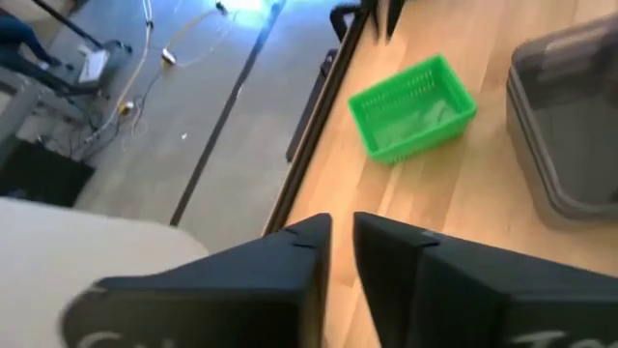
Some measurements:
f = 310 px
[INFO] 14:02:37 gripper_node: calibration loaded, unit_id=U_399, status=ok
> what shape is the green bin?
It's a shallow, open-topped rectangle.
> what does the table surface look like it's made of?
light wood
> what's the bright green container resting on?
the wooden tabletop
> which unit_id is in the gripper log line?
U_399
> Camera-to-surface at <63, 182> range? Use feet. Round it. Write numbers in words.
eight feet
